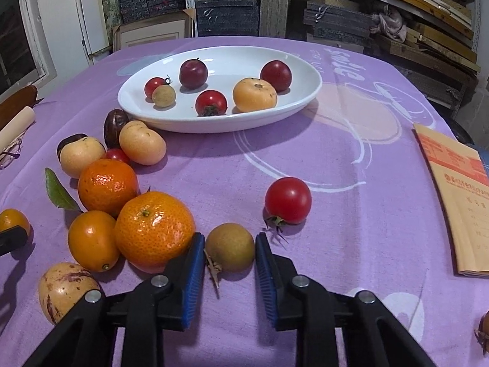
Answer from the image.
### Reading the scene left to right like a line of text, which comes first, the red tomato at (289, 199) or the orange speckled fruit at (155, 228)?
the orange speckled fruit

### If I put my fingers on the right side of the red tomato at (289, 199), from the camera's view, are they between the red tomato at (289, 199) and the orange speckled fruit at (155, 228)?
no

